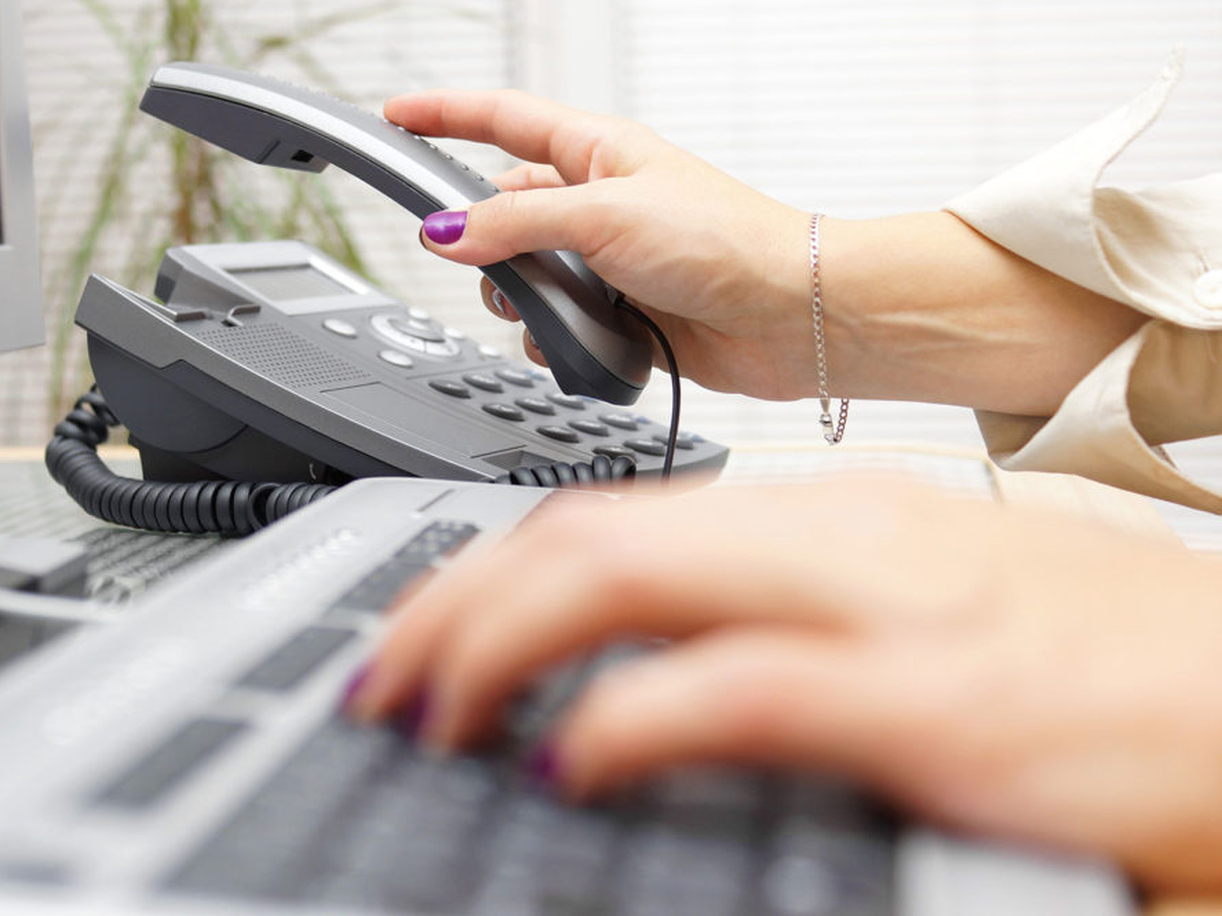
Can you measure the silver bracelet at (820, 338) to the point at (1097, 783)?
about 31.1cm
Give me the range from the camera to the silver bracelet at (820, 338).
about 61.6cm
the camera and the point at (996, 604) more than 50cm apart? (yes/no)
no
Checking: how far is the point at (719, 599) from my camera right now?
about 33.6cm
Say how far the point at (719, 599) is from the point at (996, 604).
about 4.6cm
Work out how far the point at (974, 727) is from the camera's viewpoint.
about 31.9cm
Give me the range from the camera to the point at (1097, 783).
about 31.8cm
